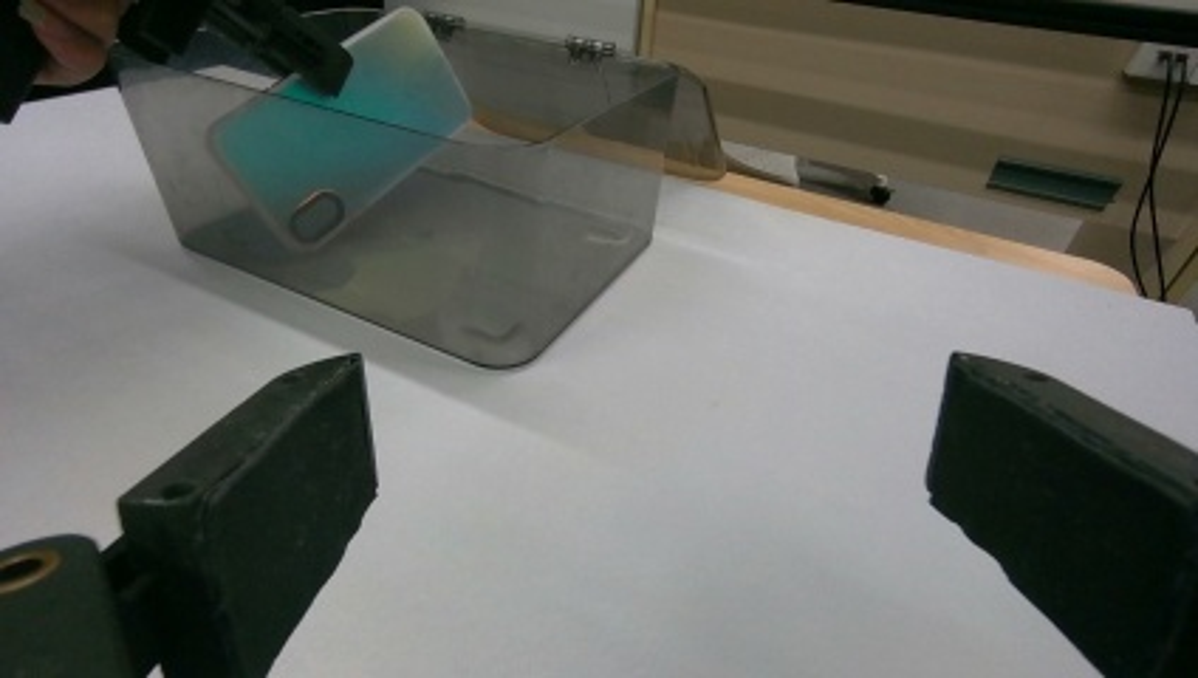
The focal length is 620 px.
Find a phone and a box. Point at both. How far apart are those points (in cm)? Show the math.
Phone: at (315, 148), depth ≈ 23.9 cm
Box: at (467, 261), depth ≈ 23.5 cm
Offset in the image plane ≈ 7.6 cm
Depth offset = 23.9 - 23.5 = 0.4 cm
Straight-line distance = sqrt(offset in the image plane^2 + depth offset^2) = sqrt(7.6^2 + 0.4^2) = 7.6 cm
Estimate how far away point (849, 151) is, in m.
1.332
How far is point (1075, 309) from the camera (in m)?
0.338
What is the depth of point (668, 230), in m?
0.384
